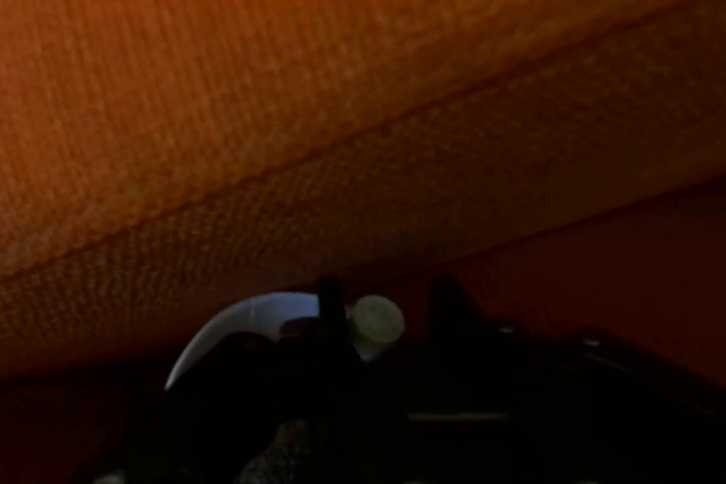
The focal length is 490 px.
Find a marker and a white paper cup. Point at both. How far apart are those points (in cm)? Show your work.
Marker: at (377, 319), depth: about 16.3 cm
White paper cup: at (262, 310), depth: about 17.3 cm
Gap in the image plane: about 3.9 cm
Depth gap = 17.3 - 16.3 = 1.0 cm
Total distance = sqrt(gap in the image plane^2 + depth gap^2) = sqrt(3.9^2 + 1.0^2) = 4.0 cm
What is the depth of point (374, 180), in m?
0.099
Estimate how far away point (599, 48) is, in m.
0.076
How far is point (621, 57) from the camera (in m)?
0.080
